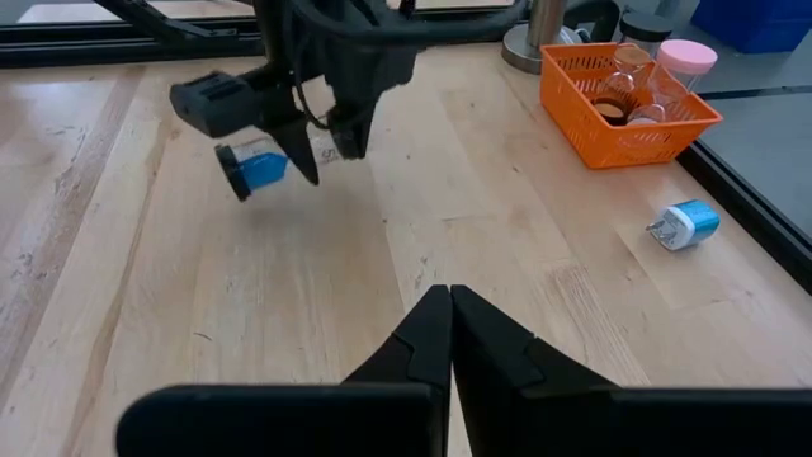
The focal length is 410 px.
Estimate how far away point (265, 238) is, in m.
0.317
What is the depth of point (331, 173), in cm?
37.0
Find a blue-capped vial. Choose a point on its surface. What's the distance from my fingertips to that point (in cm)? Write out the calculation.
Where the fingertips would meet: pixel (448, 300), depth ~ 10.9 cm
Blue-capped vial: pixel (687, 222), depth ~ 30.8 cm
Ahead = object depth - fingertip depth = 30.8 - 10.9 = 19.9 cm
Right of the fingertips ~ 19.9 cm
Down from the fingertips ~ -2.4 cm
Straight-line distance = sqrt(ahead**2 + right**2 + down**2) = sqrt(19.9**2 + 19.9**2 + (-2.4)**2) = 28.2 cm
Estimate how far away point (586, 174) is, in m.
0.384
